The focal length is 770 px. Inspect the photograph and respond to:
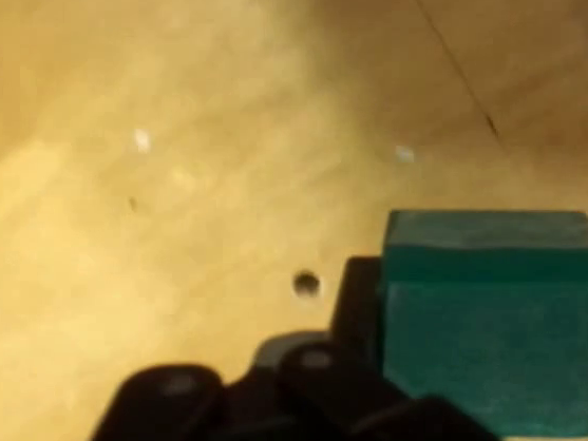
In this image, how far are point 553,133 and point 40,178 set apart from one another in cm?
16.4

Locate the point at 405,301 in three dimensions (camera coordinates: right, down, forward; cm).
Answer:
(2.0, 1.5, 13.8)

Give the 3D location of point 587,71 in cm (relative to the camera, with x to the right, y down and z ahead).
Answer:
(8.8, -4.5, 22.3)

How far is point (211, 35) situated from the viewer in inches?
9.55

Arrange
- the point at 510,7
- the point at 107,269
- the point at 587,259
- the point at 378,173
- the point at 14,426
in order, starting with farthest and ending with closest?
the point at 14,426 > the point at 107,269 > the point at 378,173 > the point at 510,7 > the point at 587,259

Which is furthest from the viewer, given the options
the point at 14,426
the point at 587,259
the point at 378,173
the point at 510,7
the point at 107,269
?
the point at 14,426

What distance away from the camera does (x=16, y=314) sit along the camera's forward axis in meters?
0.286

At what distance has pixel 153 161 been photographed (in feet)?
0.850

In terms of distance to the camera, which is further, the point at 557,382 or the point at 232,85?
the point at 232,85

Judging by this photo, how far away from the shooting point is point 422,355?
0.458ft

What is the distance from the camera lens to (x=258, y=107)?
0.247 m

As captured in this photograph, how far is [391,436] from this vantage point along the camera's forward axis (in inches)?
3.55

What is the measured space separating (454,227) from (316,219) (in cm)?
10.4

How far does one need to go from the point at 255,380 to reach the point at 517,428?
53 millimetres

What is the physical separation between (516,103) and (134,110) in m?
0.118

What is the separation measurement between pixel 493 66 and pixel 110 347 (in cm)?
16.2

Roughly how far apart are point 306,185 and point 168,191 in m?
0.045

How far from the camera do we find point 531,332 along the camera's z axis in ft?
0.442

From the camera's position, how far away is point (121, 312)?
0.279 metres

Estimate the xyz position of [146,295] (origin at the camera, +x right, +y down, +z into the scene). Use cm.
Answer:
(-4.8, 2.5, 27.5)

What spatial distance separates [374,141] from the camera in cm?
24.3

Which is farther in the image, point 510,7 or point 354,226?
point 354,226
